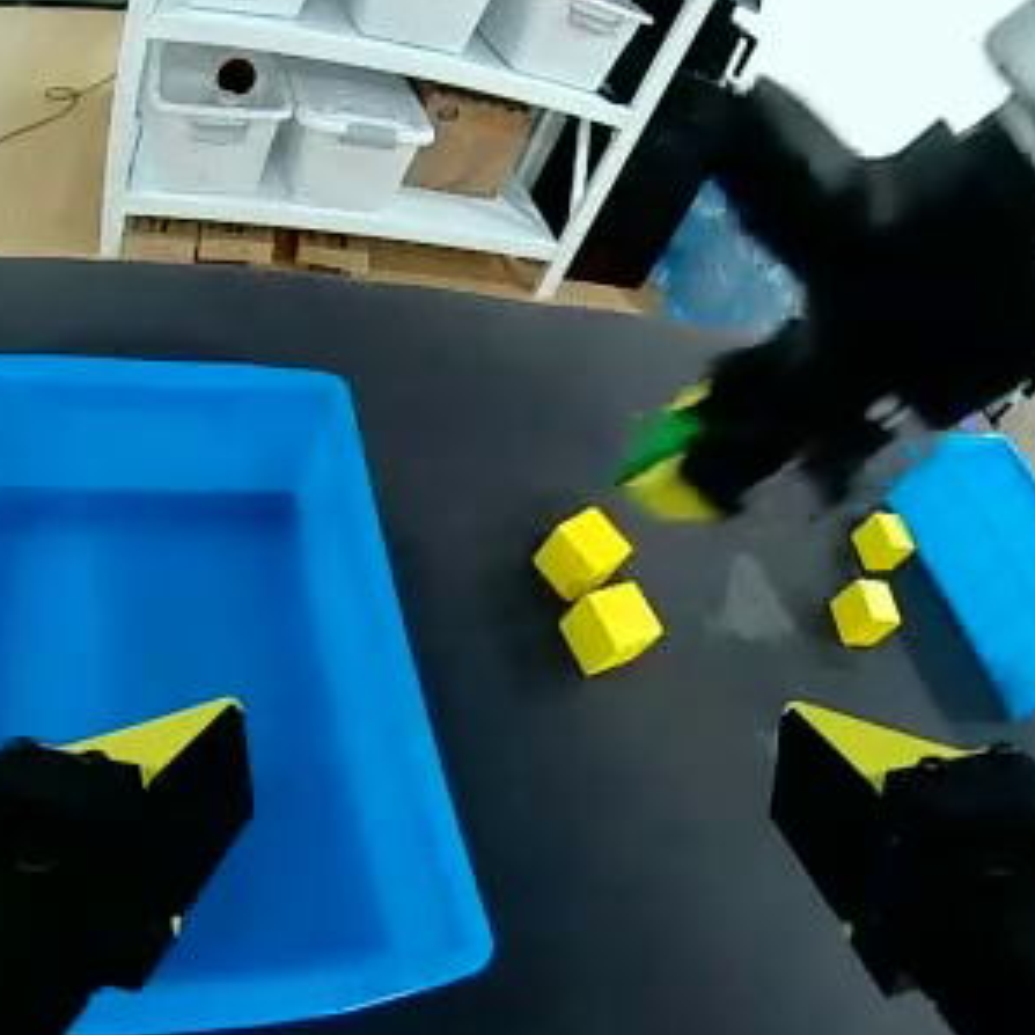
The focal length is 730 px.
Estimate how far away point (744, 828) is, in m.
0.301
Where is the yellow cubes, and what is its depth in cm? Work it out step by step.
Pixel: (581, 550)
Edges: (547, 579), (614, 529)
Span in the image = √((614 - 547)² + (579 - 529)²) = 84 px
Real span ≈ 4.1 cm
Depth = focal length × real span / span in the image = 730 × 4.1 / 84 = 35.6 cm
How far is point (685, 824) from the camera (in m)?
0.292
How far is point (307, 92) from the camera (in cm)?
136.4
